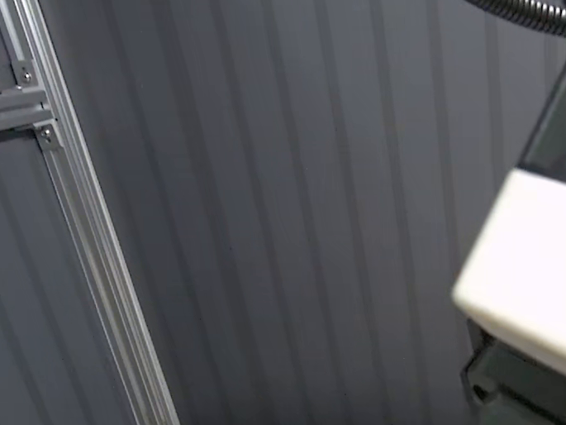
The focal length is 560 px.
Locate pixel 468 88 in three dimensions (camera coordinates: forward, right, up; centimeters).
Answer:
(56.8, 19.4, 11.8)

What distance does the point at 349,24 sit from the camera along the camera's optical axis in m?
0.597

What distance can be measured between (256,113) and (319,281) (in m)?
0.198

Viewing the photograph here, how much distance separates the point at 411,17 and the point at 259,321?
397mm

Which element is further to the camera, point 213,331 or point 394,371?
point 213,331

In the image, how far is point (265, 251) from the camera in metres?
0.715

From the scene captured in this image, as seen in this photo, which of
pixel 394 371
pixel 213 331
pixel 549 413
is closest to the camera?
pixel 549 413

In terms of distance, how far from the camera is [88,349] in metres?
0.771

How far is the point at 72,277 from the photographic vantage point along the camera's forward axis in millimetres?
761

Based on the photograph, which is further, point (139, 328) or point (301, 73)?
point (139, 328)

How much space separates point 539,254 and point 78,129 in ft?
2.399

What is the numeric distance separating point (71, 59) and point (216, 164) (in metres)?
0.193

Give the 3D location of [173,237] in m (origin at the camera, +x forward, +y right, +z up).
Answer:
(0.758, -0.131, -0.035)

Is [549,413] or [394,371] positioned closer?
[549,413]

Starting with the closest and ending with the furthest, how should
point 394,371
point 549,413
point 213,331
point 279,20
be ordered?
point 549,413 → point 279,20 → point 394,371 → point 213,331

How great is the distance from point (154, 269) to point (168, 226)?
6.6 centimetres

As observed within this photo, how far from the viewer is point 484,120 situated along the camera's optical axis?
0.571 m

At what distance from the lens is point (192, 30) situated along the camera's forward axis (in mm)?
664

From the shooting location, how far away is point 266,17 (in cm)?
62.8

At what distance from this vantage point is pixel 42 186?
0.736 metres

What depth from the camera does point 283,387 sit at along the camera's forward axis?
0.769m

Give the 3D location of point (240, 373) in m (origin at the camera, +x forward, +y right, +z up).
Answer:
(0.786, -0.054, -0.212)

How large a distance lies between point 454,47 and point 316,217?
0.777 feet
